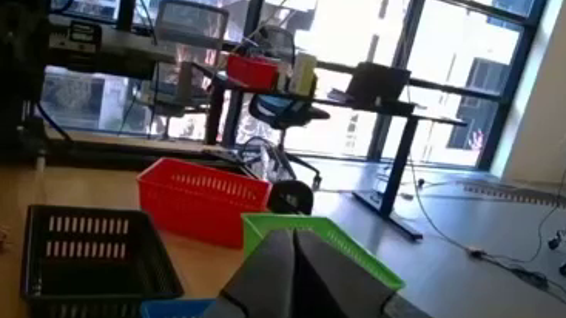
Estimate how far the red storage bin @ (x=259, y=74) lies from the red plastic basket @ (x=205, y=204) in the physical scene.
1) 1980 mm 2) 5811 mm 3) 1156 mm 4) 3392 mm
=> 1
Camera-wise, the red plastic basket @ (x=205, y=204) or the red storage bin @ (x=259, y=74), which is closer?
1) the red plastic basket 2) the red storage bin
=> 1
